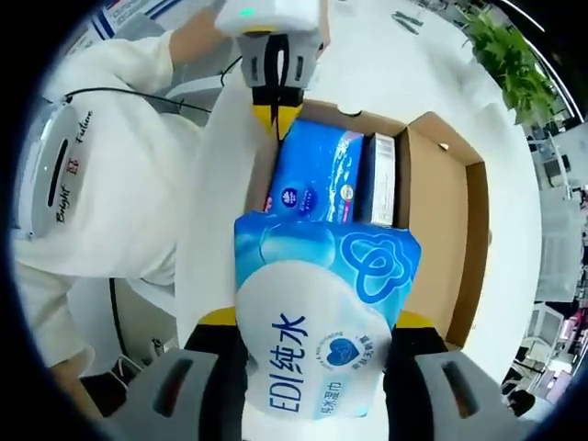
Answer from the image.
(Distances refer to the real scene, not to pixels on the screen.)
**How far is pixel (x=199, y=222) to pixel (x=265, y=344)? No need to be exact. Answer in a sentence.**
The real-world distance between pixel (x=199, y=222) and pixel (x=265, y=344) is approximately 237 millimetres.

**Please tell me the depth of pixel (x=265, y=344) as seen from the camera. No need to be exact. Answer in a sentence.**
From where the picture was taken, pixel (x=265, y=344) is about 69 millimetres away.

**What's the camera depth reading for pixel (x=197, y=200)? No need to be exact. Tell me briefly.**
The range from the camera to pixel (x=197, y=200) is 253 millimetres.

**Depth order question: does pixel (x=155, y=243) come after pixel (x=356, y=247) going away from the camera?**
yes

